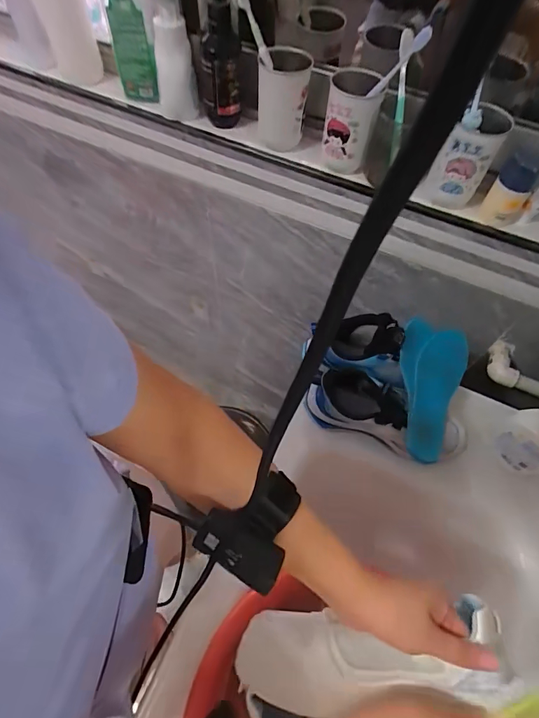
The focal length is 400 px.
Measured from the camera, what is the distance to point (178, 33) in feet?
1.94

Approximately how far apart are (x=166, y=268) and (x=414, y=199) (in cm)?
72.0

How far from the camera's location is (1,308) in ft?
0.60

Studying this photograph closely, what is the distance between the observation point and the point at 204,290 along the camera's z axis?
1098 millimetres

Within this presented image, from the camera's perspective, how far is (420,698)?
325 millimetres

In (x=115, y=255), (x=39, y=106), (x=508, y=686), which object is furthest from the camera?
(x=115, y=255)

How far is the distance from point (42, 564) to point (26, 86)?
3.036 ft

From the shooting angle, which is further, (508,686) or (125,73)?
(125,73)

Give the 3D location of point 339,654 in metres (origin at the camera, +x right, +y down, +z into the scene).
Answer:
(0.064, 0.269, 0.364)

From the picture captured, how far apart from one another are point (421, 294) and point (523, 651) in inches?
21.41

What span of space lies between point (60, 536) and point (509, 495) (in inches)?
23.07

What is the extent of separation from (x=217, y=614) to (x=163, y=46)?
78.9 centimetres

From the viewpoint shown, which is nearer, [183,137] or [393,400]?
[393,400]

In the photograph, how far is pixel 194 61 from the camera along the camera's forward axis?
0.63m

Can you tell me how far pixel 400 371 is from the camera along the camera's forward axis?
595mm

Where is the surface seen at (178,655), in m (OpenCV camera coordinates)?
(-0.109, 0.354, 0.477)

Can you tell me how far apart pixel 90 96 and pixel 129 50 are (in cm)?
11.6

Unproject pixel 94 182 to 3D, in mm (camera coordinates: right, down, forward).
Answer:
(-414, -418, 949)

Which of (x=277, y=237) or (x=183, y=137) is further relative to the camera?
(x=277, y=237)

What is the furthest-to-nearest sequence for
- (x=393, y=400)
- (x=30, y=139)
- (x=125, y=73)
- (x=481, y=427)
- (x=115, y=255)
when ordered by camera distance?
(x=115, y=255), (x=30, y=139), (x=125, y=73), (x=481, y=427), (x=393, y=400)

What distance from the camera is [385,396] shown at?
0.51 m

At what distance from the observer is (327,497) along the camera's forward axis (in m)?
0.62

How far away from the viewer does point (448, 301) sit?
28.85 inches
